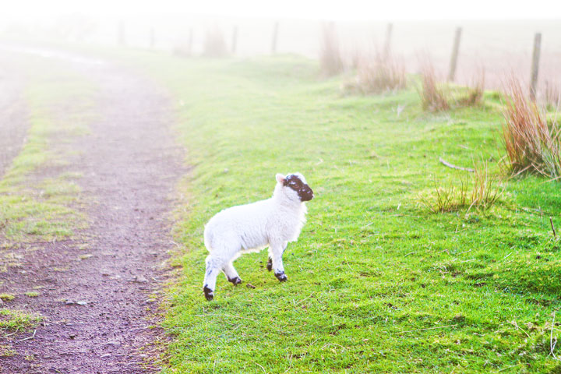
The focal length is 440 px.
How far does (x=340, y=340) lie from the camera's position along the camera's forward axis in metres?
4.39

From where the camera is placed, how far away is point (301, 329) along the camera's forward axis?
15.3 ft

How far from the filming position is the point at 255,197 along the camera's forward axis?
342 inches

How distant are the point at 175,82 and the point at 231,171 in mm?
14440

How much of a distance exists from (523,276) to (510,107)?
4.05m

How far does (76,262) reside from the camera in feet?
22.4

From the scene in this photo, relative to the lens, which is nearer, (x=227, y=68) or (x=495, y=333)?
(x=495, y=333)

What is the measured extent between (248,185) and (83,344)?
5.13m

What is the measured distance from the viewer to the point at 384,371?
393 cm

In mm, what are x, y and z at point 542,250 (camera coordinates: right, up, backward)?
(3213, -778, -5414)

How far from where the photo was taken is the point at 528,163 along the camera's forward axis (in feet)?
25.8

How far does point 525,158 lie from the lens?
25.8 feet

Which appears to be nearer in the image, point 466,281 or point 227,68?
point 466,281

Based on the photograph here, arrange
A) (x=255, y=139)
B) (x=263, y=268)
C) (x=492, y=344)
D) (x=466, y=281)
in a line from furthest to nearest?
(x=255, y=139) > (x=263, y=268) > (x=466, y=281) > (x=492, y=344)

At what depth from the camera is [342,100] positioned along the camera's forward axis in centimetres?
1655

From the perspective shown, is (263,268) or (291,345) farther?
(263,268)

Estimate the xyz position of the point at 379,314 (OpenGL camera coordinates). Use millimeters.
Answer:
(1047, -1343, -4656)

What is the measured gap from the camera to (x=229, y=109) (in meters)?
17.1

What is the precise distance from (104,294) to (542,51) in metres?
35.5

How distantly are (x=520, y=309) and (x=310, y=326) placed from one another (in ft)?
6.90

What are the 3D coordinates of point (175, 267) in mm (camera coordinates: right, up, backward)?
(-1582, -1217, -6668)

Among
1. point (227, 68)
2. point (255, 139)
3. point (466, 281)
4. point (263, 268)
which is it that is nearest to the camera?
point (466, 281)

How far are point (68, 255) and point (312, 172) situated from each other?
16.8 ft
